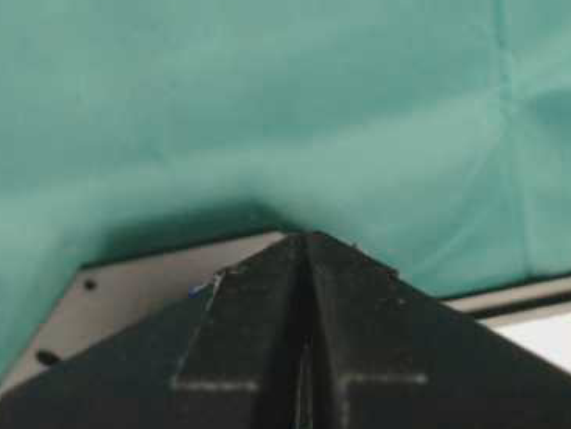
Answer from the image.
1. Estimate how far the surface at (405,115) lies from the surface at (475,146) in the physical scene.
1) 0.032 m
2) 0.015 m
1)
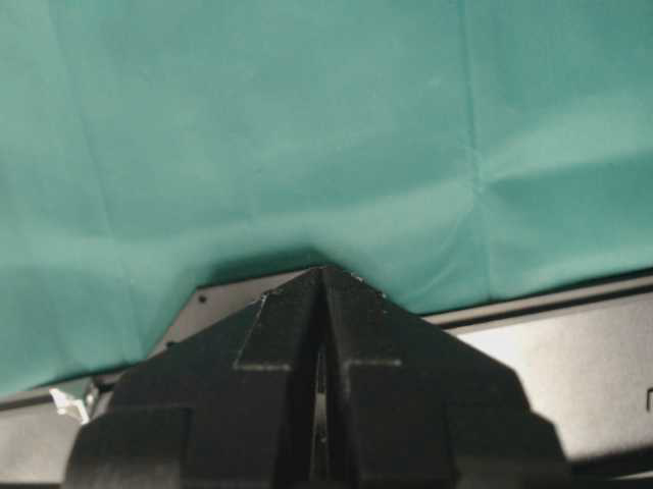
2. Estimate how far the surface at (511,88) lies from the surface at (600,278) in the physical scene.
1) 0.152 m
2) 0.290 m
1)
